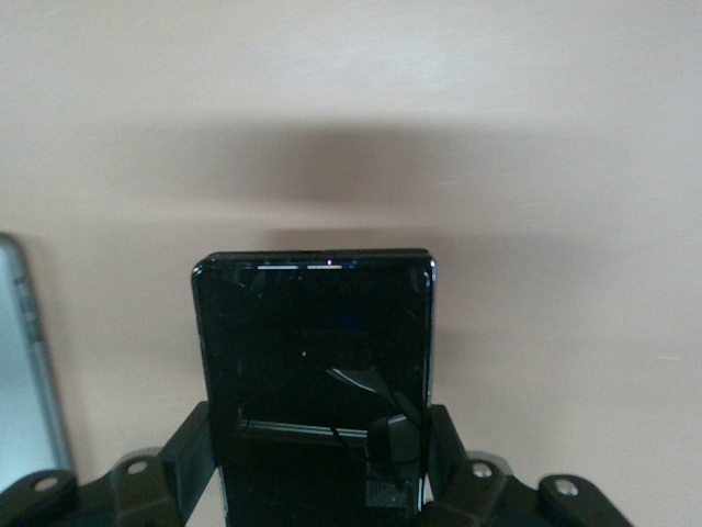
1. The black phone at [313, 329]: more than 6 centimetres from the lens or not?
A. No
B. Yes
B. Yes
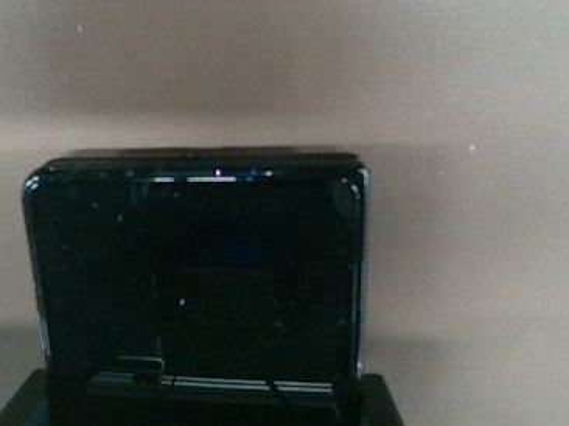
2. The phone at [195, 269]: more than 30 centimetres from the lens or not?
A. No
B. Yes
A. No
